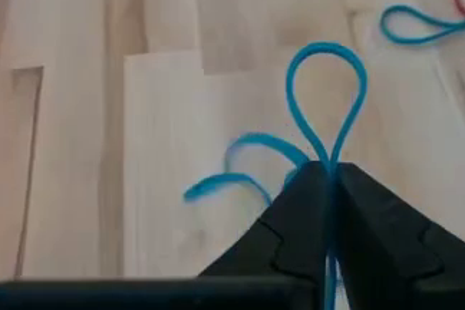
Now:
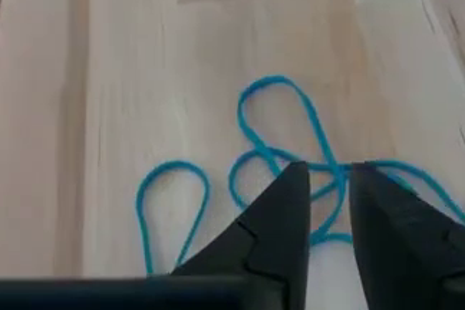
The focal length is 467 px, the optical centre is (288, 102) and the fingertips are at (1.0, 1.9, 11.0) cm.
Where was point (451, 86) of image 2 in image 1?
[462, 151]
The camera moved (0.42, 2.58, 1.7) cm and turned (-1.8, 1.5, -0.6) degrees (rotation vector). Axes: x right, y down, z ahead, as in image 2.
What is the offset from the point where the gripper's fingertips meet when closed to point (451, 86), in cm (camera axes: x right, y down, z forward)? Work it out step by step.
In image 1: (462, 151)
Lens distortion: small
With the camera's turn undone = (462, 151) rotated by (1.8, -1.5, 0.6) degrees = (447, 138)
Parallax in y = 138 − 86 = 52 px
Pixels from centre = 138 − 102 = 36 px
Depth = (focal length × move down − pixels from centre × move ahead) / parallax = (467 × 2.58 − 36 × 1.7) / 52 = (1204.86 − 61.2) / 52 = 1143.66 / 52 = 22.0 cm
Right of the camera = (x − centre x) × depth / focal length = (451 − 288) × 22.0 / 467 = 7.7 cm
Down from the camera = (y − centre y) × depth / focal length = (86 − 102) × 22.0 / 467 = -0.8 cm
Offset = (right, down, depth) − fingertips = (7.7, -0.8, 22.0) − (1.0, 1.9, 11.0) = (6.7, -2.7, 11.0) cm
Between the fingers? no
